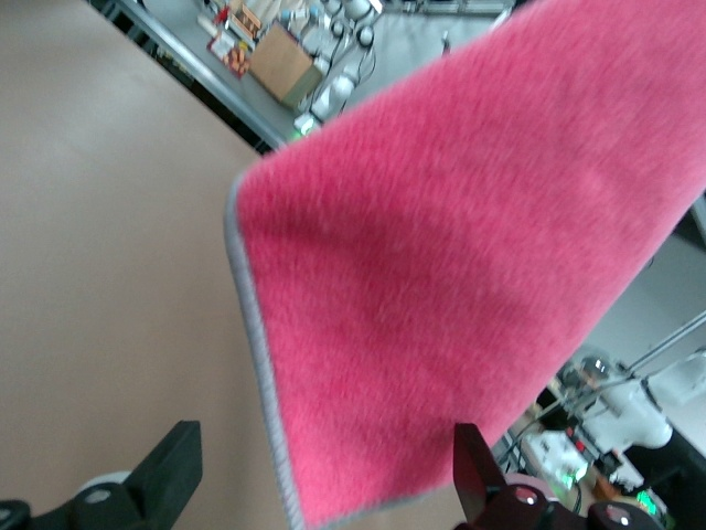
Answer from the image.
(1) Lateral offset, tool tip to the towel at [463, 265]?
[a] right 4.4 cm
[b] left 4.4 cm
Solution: [a] right 4.4 cm
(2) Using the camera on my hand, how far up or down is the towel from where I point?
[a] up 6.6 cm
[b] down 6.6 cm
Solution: [a] up 6.6 cm
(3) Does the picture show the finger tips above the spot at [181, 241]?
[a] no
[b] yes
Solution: [a] no
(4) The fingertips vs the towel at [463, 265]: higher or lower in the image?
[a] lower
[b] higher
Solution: [a] lower
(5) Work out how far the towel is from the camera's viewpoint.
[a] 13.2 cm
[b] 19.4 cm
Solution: [a] 13.2 cm
